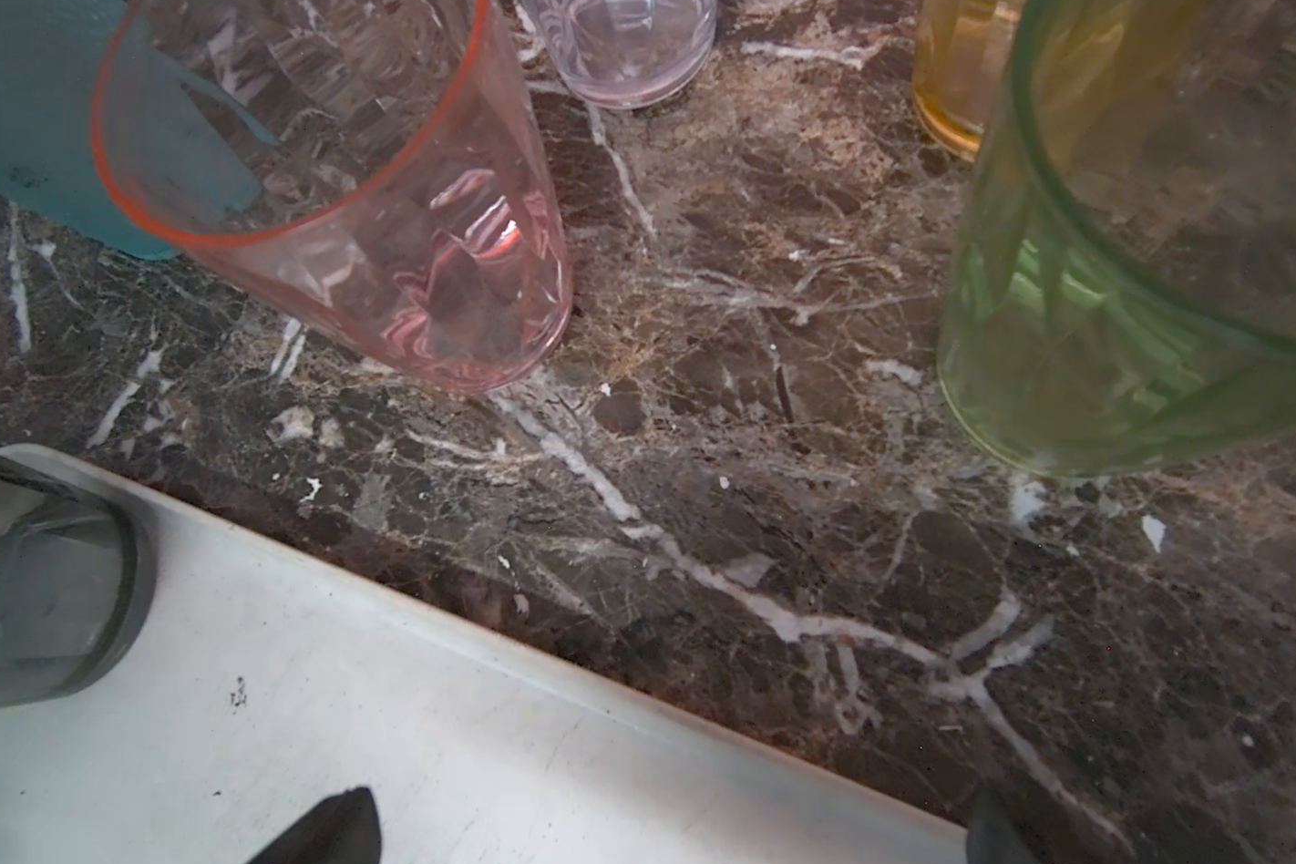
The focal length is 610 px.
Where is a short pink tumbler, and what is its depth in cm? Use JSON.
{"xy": [313, 124], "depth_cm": 16.1}
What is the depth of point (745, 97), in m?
0.21
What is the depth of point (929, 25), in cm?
17.1
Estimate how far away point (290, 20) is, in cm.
14.3
